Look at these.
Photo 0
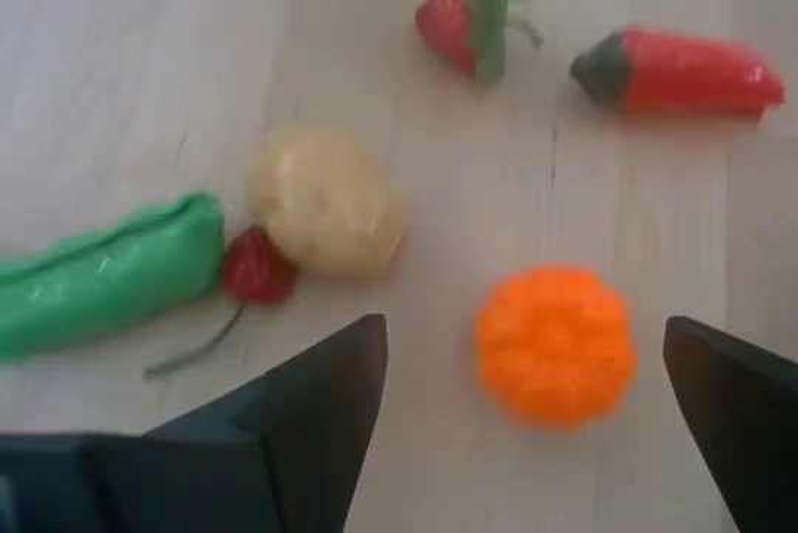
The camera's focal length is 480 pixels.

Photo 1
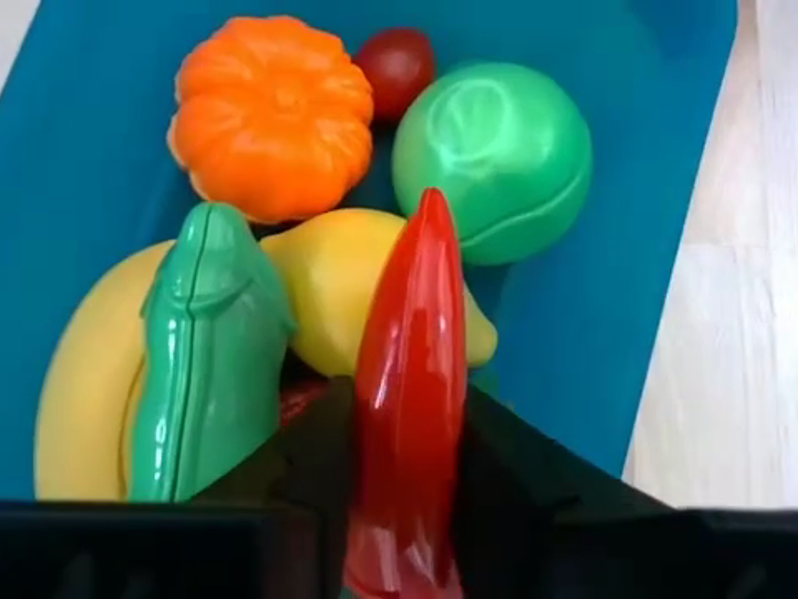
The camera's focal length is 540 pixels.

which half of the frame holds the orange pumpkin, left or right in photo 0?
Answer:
right
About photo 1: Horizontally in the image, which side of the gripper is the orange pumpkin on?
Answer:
left
